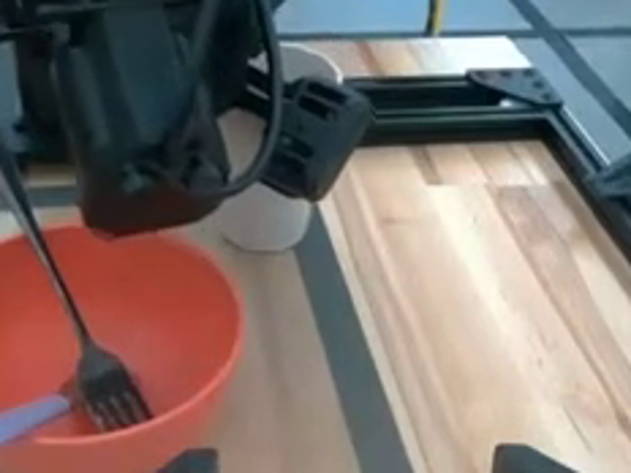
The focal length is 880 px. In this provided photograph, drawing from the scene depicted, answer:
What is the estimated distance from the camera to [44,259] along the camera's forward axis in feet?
1.43

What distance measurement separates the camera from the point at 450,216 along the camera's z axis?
2.010 feet

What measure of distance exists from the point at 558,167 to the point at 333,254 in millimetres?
211

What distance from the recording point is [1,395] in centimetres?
42.5

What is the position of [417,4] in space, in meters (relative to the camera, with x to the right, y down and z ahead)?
(0.331, -0.754, 2.992)

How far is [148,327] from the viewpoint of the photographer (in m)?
0.46

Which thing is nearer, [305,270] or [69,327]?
[69,327]

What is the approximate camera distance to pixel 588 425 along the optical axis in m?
0.46

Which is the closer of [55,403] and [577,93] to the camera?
[55,403]

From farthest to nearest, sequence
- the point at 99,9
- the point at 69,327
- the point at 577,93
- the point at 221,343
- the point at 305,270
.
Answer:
the point at 577,93 > the point at 305,270 > the point at 69,327 > the point at 221,343 > the point at 99,9

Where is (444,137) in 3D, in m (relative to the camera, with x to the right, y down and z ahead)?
(0.099, -0.075, 0.692)

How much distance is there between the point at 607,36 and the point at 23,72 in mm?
2739

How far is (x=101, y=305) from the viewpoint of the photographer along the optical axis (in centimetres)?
46.5

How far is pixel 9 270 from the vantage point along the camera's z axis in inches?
17.26

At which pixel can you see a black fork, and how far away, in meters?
(72, 313), 0.426 meters

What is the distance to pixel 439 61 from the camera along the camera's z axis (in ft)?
2.63

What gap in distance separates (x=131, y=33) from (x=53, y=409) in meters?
0.16

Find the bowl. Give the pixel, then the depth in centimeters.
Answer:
[180, 338], 45.4 centimeters

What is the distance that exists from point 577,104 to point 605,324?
86.62 inches
